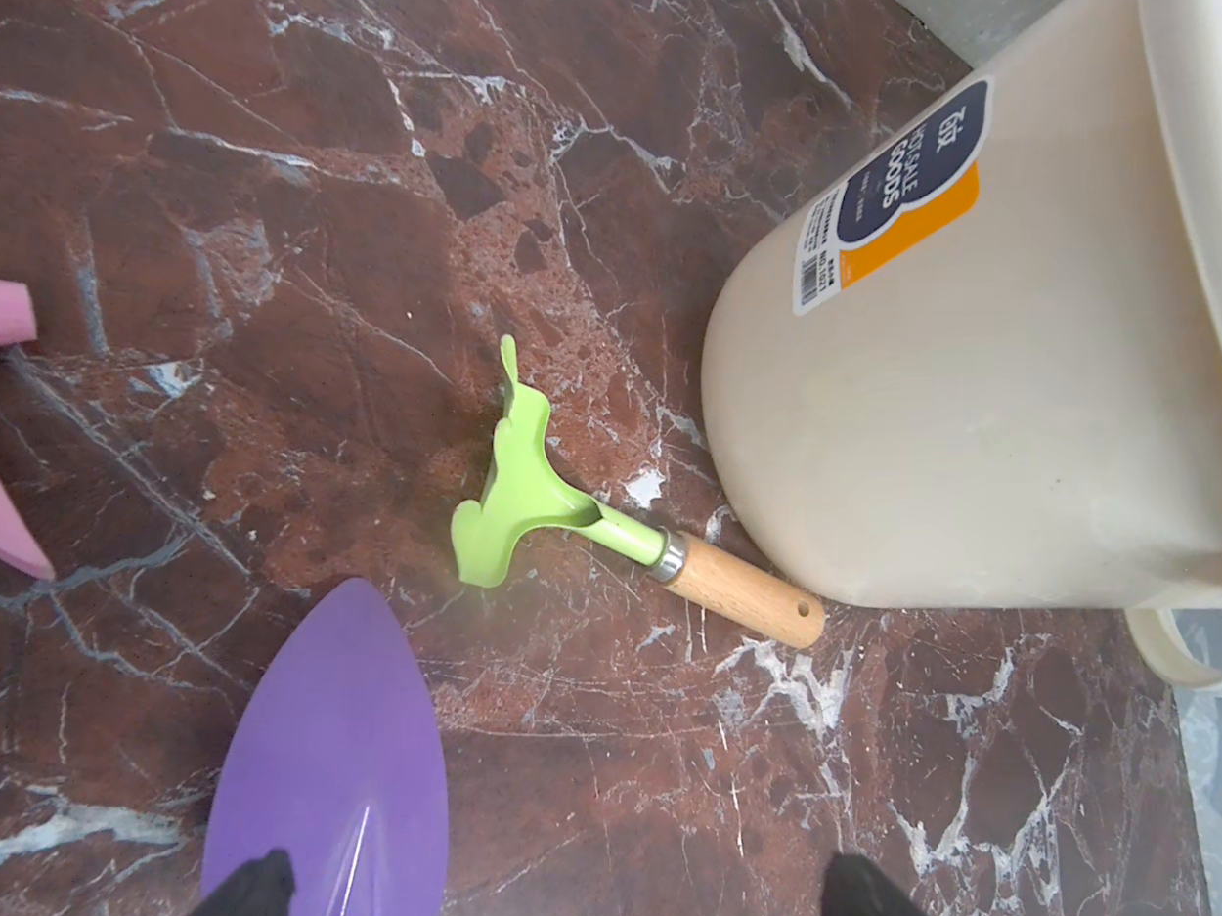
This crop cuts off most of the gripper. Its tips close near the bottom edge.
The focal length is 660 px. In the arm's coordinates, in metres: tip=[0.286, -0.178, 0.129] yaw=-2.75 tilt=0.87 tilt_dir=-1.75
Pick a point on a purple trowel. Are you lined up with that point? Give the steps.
Purple trowel: pixel (331, 784)
Where the gripper would land if lowered straight down: (358, 797)
Gap right in the picture ≈ -0.007 m
Gap up in the picture ≈ 0.003 m
Picture right, in the arm's axes = (cos(yaw), sin(yaw)) = (cos(-2.75), sin(-2.75)) = (-0.924, -0.382)
Picture up, in the arm's axes = (-sin(yaw), cos(yaw)) = (0.382, -0.924)
Move = gap right × picture right + gap up × picture up = -0.007 × (-0.924, -0.382) + 0.003 × (0.382, -0.924) = (0.008, 0.000) m
Goal = tip + move = (0.286, -0.178) + (0.008, 0.000) = (0.294, -0.178) m
Distance to move = √(0.008² + 0.000²) = 0.008 m
Lined up (within 0.02 m)? 0.008 < 0.02, so yes
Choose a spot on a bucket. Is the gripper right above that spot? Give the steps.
Bucket: pixel (1022, 397)
Where the gripper would land if lowered straight down: (358, 797)
Gap right in the picture ≈ 0.139 m
Gap up in the picture ≈ 0.096 m
Picture right, in the arm's axes = (cos(yaw), sin(yaw)) = (cos(-2.75), sin(-2.75)) = (-0.924, -0.382)
Picture up, in the arm's axes = (-sin(yaw), cos(yaw)) = (0.382, -0.924)
Move = gap right × picture right + gap up × picture up = 0.139 × (-0.924, -0.382) + 0.096 × (0.382, -0.924) = (-0.092, -0.142) m
Goal = tip + move = (0.286, -0.178) + (-0.092, -0.142) = (0.194, -0.320) m
Distance to move = √((-0.092)² + (-0.142)²) = 0.169 m
Lined up (within 0.02 m)? 0.169 ≥ 0.02, so no
